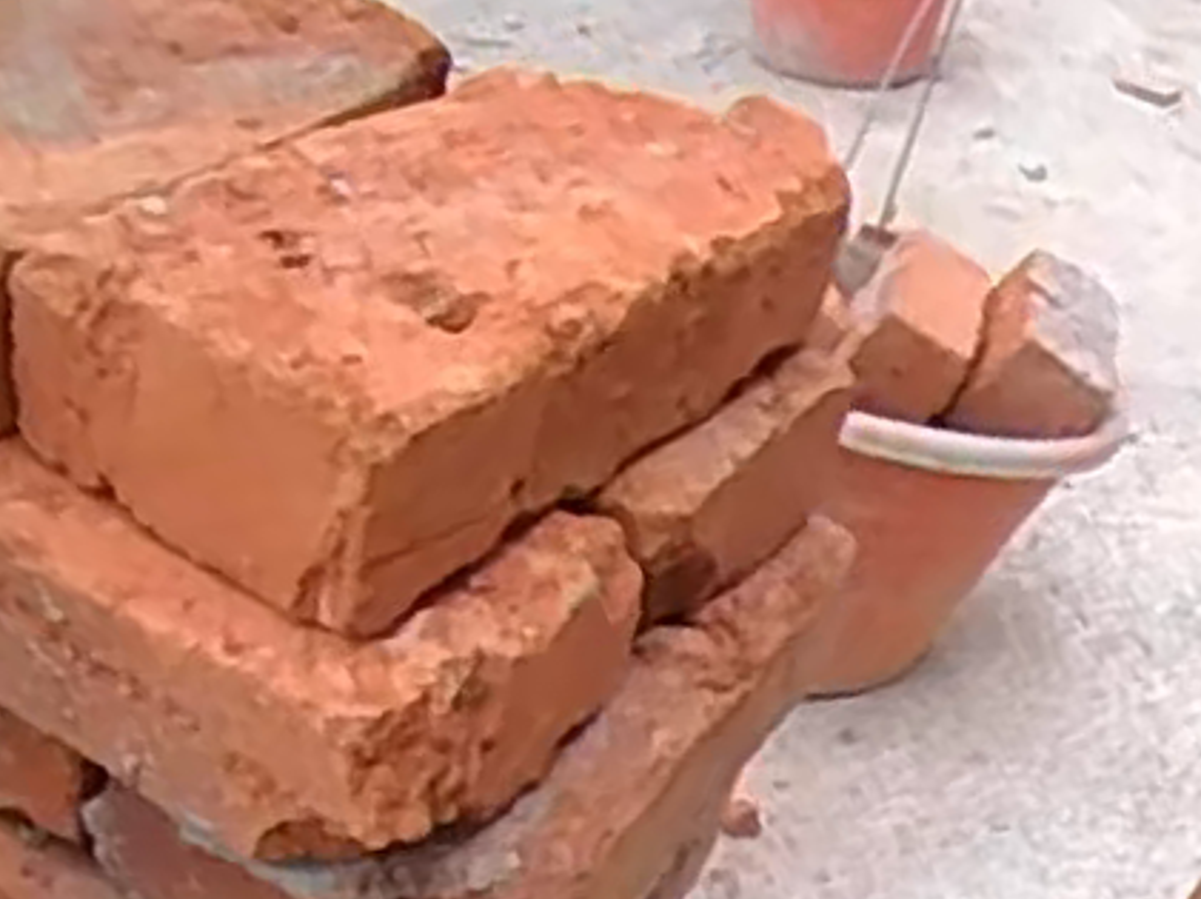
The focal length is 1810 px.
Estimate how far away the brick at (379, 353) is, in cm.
43.0
